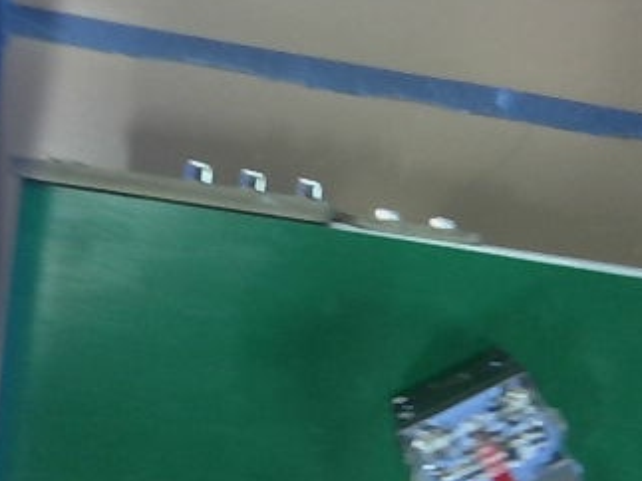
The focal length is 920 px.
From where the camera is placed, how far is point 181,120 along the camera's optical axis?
296 millimetres

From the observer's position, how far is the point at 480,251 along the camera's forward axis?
0.771ft

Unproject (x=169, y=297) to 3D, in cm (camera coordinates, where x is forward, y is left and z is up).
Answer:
(23.1, 3.8, -1.4)

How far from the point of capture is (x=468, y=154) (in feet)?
0.99

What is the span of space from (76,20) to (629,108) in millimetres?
182

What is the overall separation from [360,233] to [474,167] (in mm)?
85

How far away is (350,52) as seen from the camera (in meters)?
0.30

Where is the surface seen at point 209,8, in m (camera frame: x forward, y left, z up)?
(0.294, 0.036, 0.074)

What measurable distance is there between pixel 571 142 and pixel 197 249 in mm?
140

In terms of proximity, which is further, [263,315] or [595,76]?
[595,76]

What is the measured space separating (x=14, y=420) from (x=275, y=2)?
0.494 ft

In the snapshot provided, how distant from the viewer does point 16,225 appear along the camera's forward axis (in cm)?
22.8

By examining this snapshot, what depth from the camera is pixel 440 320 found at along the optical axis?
236 mm

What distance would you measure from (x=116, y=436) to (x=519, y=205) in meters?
0.15

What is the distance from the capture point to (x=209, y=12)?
11.57 inches

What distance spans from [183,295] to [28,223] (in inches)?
1.66

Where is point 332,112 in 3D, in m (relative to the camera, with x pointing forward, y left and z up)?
(0.299, -0.004, 0.042)

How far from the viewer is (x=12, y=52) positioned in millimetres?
291

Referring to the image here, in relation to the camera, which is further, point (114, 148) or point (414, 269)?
point (114, 148)

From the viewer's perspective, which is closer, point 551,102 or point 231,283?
point 231,283

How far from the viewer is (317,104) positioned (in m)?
0.30
